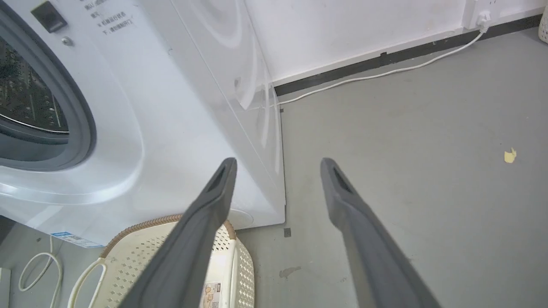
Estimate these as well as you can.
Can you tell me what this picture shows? A robot's gripper is held above a grey floor, with a white front-loading machine and a cream plastic basket on the left and a cable running along the white wall to a plug.
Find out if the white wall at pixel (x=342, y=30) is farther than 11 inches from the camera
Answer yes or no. Yes.
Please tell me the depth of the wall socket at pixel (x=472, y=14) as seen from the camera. Close to 23.2 inches.
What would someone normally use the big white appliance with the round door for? It is normally used for washing clothes.
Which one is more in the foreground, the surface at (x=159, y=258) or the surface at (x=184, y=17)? Looks like the surface at (x=159, y=258).
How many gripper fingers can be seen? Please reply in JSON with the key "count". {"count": 2}
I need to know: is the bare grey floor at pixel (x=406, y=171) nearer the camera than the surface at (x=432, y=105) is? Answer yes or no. Yes.
